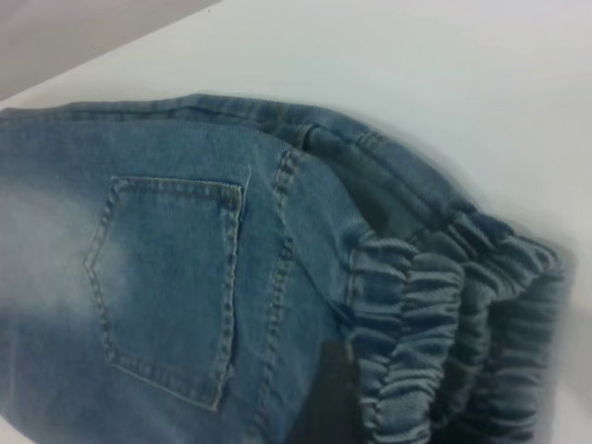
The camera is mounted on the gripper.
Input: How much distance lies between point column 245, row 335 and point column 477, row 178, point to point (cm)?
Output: 13.5
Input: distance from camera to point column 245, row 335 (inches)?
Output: 11.2
